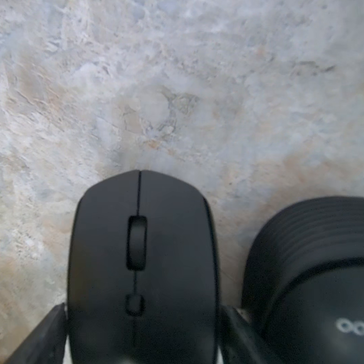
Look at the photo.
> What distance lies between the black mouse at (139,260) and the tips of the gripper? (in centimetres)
3.1 cm
